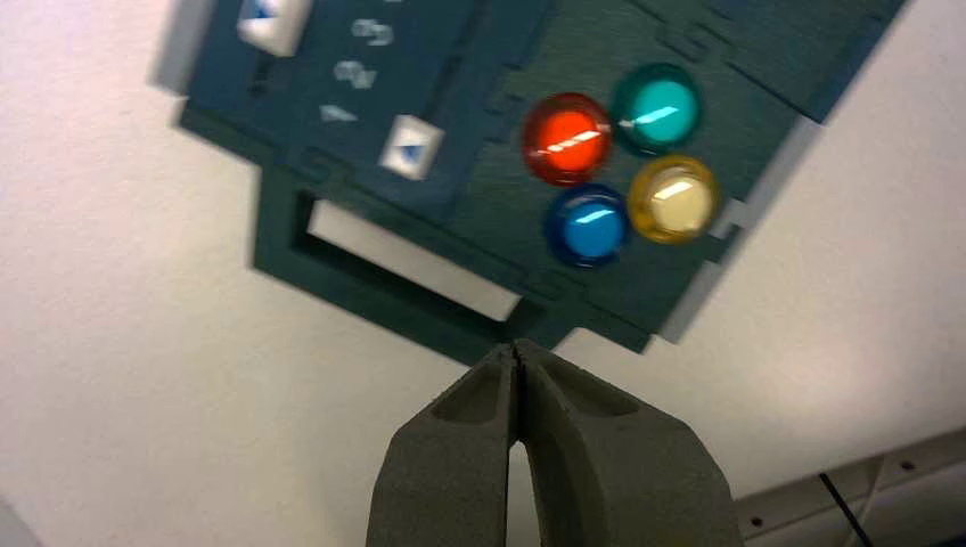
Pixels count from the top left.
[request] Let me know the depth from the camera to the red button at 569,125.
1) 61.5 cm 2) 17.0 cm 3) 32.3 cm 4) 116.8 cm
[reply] 2) 17.0 cm
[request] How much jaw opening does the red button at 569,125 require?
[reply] 3.0 cm.
